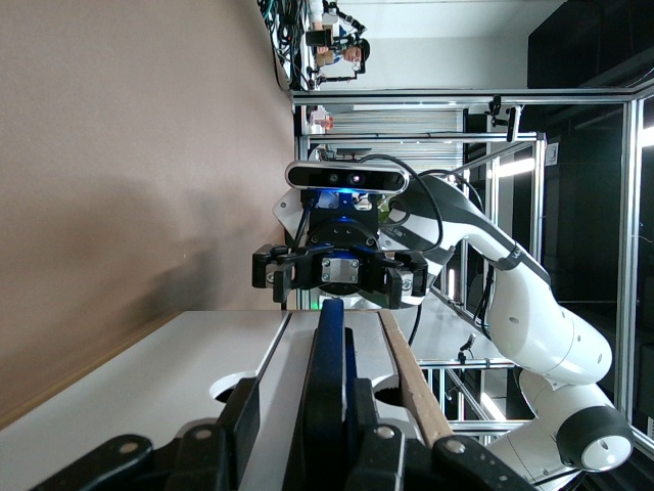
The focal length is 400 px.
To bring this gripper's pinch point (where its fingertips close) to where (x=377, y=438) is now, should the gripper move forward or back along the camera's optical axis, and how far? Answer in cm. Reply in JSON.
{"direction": "back", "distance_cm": 5.1}

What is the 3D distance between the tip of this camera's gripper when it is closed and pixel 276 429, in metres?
0.020

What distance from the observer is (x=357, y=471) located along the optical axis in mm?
92

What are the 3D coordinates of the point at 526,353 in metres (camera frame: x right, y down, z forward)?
(0.263, 0.138, 0.526)

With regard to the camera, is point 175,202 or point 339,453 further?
point 175,202

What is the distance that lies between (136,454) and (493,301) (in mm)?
544

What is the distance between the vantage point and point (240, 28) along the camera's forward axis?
0.687 meters

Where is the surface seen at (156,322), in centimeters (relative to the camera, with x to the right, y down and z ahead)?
(-15.3, 6.4, 34.7)

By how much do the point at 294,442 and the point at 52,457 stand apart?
9.4 cm

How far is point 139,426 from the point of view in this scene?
174mm

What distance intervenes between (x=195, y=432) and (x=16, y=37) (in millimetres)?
221

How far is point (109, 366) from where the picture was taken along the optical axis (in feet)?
0.794

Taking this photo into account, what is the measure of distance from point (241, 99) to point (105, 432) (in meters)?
0.625

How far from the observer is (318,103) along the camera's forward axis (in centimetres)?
135.2

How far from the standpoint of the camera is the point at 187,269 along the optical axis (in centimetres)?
42.8

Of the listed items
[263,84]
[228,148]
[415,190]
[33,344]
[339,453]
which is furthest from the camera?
[263,84]

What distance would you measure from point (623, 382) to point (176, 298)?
1.564m

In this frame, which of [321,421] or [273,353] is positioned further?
[273,353]

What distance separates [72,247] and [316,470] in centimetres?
20.6

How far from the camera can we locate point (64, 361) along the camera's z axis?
0.232 m

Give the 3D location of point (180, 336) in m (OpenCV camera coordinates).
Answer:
(-0.112, 0.064, 0.296)

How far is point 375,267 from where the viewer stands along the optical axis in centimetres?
35.0

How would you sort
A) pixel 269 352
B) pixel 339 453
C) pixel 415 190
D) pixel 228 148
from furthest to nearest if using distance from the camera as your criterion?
pixel 228 148, pixel 415 190, pixel 269 352, pixel 339 453

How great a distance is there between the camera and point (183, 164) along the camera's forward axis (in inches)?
16.55

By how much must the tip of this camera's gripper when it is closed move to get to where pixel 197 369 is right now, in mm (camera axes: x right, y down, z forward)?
(-68, 8, 69)

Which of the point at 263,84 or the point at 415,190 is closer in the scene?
the point at 415,190

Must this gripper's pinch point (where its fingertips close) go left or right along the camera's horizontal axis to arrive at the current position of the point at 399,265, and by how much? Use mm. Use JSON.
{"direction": "right", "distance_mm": 69}
